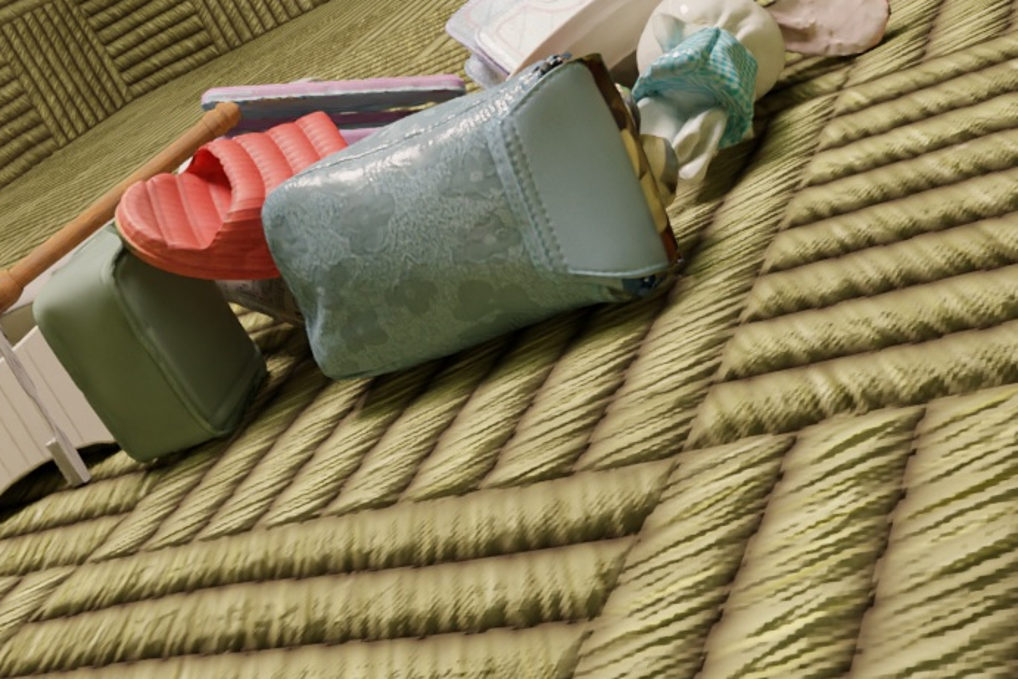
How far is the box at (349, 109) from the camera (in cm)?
109.1
